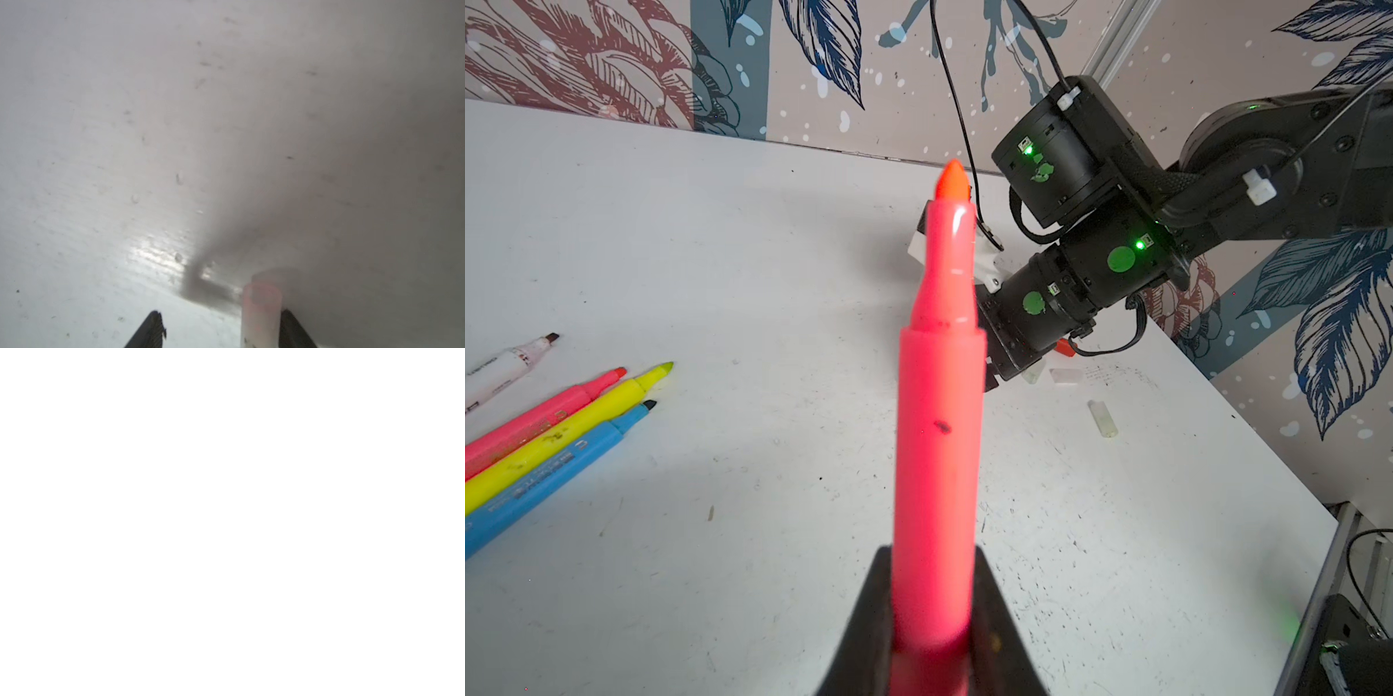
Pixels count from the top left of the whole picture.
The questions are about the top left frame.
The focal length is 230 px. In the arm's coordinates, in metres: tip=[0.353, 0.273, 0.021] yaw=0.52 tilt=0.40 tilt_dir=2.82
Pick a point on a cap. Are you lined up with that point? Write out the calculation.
Cap: pixel (259, 336)
Where the gripper would land: (224, 306)
Gap right in the image ≈ 0.017 m
Gap up in the image ≈ -0.006 m
Image right, in the arm's axes = (cos(yaw), sin(yaw)) = (cos(0.52), sin(0.52)) = (0.868, 0.497)
Image up, in the arm's axes = (-sin(yaw), cos(yaw)) = (-0.497, 0.868)
Move = gap right × image right + gap up × image up = 0.017 × (0.868, 0.497) + (-0.006) × (-0.497, 0.868) = (0.018, 0.003) m
New position = tip + move = (0.353, 0.273) + (0.018, 0.003) = (0.371, 0.276) m
Length of the move = √(0.018² + 0.003²) = 0.018 m
Lined up (within 0.02 m)? 0.018 < 0.02, so yes
